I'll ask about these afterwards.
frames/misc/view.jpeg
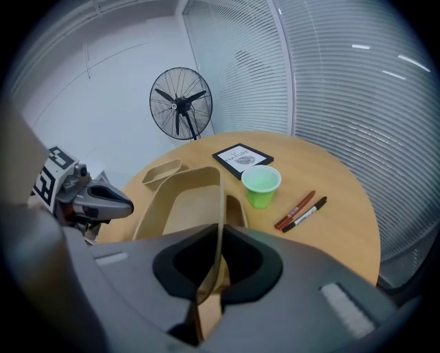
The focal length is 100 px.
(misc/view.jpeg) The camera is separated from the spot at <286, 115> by fifty centimetres.
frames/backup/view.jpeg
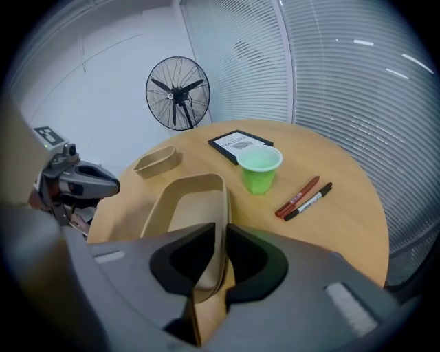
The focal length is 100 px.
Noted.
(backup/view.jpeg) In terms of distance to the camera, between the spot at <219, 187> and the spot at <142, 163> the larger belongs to the spot at <142, 163>.
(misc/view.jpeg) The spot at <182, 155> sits fifty-five centimetres from the camera.
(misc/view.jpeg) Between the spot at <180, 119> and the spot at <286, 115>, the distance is one hundred five centimetres.
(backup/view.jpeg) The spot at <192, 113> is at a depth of one hundred five centimetres.
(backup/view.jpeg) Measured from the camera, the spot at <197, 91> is eighty-five centimetres away.
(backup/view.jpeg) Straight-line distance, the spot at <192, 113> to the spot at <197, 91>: twenty-six centimetres.
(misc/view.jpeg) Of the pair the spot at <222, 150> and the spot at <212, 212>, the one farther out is the spot at <222, 150>.
